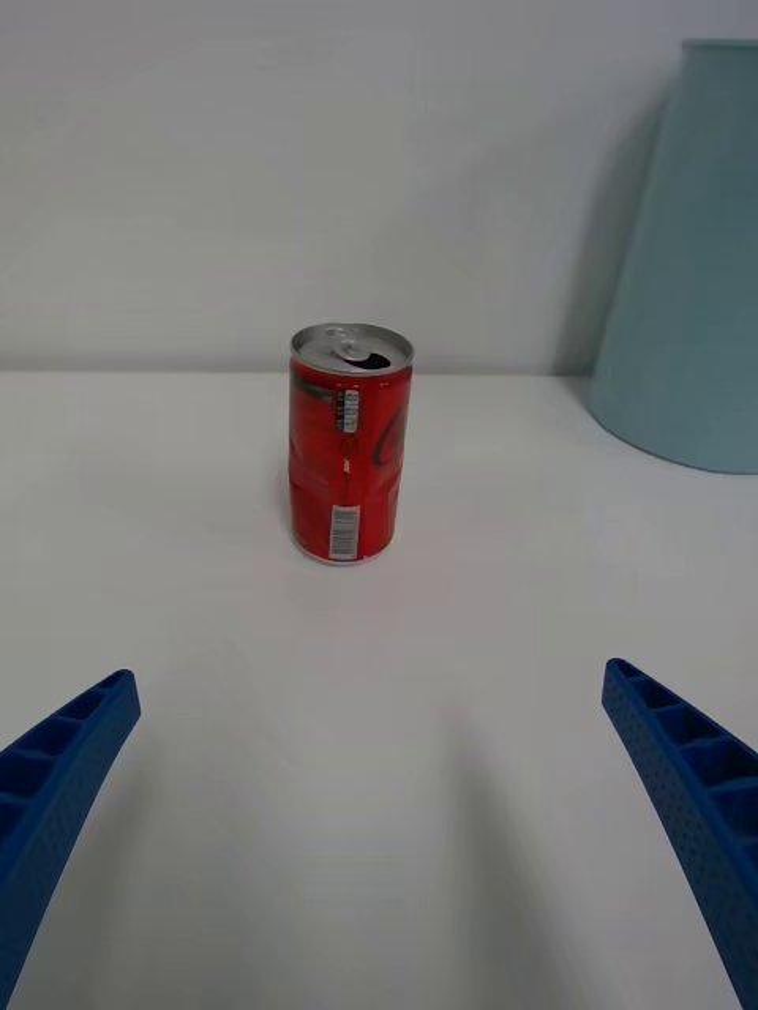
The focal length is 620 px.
- Using the light blue bin at pixel <679, 352> as the baseline, is the can at pixel <348, 401> farther from the camera or closer to it?
1. closer
2. farther
- 1
- To reach the can at pixel <348, 401>, which way would the light blue bin at pixel <679, 352> need to slide across the image, right or left?
1. left
2. right
- 1
- Is the can at pixel <348, 401> skinnier than 2 centimeters?
1. Yes
2. No
- 2
